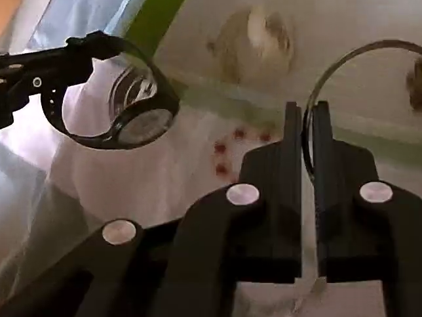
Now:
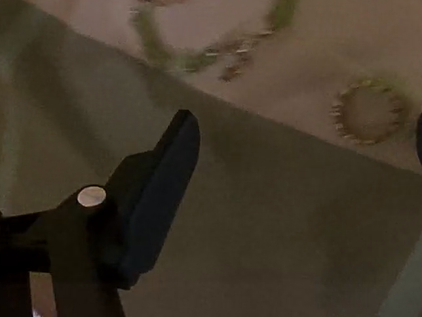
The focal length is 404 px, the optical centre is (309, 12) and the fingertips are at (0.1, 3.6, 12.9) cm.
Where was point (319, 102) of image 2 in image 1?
out of view
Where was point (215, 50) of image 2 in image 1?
[279, 304]
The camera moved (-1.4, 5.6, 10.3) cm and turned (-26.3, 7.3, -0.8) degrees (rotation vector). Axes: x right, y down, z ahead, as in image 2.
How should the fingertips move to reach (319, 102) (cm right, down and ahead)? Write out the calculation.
Match in image 1: out of view, so can't triangulate
Depth by eye ≈ 13.0 cm
Right of the camera = (x - centre x) × depth / focal length = (319 - 309) × 13.0 / 404 = 0.3 cm
Down from the camera = (y - centre y) × depth / focal length = (102 - 12) × 13.0 / 404 = 2.9 cm
Offset = (right, down, depth) - fingertips = (0.3, 2.9, 13.0) - (0.1, 3.6, 12.9) = (0.2, -0.7, 0.1) cm
Between the fingers? yes
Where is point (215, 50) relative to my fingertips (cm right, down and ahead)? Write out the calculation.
Match in image 1: (279, 304)
Lens distortion: too large to triangulate
Depth by eye ≈ 14.2 cm
Right of the camera = (x - centre x) × depth / focal length = (215 - 309) × 14.2 / 404 = -3.3 cm
Down from the camera = (y - centre y) × depth / focal length = (50 - 12) × 14.2 / 404 = 1.3 cm
Offset = (right, down, depth) - fingertips = (-3.3, 1.3, 14.2) - (0.1, 3.6, 12.9) = (-3.4, -2.3, 1.3) cm
Between the fingers? no
